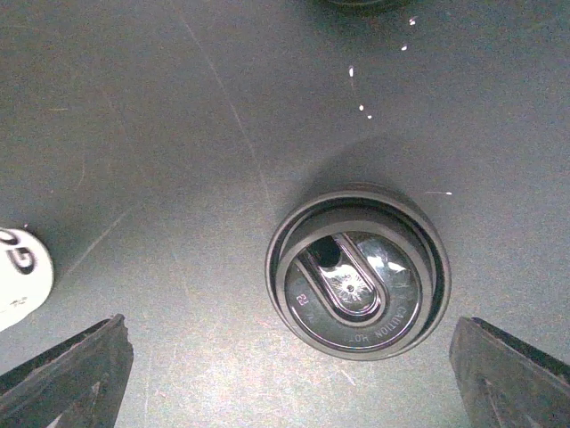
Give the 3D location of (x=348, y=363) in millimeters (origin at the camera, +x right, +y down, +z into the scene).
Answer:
(40, 88, 206)

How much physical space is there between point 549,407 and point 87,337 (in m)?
0.094

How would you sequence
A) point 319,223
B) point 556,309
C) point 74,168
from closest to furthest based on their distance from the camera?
point 319,223, point 556,309, point 74,168

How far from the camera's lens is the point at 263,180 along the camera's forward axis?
20.8 centimetres

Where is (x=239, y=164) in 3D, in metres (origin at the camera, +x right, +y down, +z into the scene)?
(-0.025, -0.030, 0.210)

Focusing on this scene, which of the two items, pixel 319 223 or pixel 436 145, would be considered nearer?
pixel 319 223

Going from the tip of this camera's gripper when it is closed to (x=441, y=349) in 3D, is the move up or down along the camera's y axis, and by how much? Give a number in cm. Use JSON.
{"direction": "down", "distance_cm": 4.2}

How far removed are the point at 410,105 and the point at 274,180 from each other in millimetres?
86

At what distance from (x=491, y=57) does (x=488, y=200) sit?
7.5cm

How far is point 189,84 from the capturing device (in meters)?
0.212

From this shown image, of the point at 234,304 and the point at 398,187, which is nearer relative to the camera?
the point at 398,187

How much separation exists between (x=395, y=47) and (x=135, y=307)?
22.3 cm

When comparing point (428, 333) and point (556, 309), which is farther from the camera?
point (556, 309)

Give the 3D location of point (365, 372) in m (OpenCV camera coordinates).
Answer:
(0.050, 0.092, 0.204)

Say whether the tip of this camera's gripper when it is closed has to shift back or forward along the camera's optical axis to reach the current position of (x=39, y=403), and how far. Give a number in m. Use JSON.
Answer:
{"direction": "back", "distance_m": 0.033}

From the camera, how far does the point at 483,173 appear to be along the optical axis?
0.186m

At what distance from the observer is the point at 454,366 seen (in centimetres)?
9.3

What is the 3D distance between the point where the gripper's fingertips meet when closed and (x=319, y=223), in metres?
0.068

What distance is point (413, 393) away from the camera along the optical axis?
0.656ft

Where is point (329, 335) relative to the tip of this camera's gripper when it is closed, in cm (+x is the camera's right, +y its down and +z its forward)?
(2.0, 2.4, 7.1)

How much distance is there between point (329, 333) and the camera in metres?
0.166

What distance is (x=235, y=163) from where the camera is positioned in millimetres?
210

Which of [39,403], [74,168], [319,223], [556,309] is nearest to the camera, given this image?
[39,403]

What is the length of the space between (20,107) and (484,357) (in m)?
0.293

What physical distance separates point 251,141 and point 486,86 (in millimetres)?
131

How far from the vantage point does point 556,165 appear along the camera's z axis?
0.179 meters

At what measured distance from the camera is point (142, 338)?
22.9 centimetres
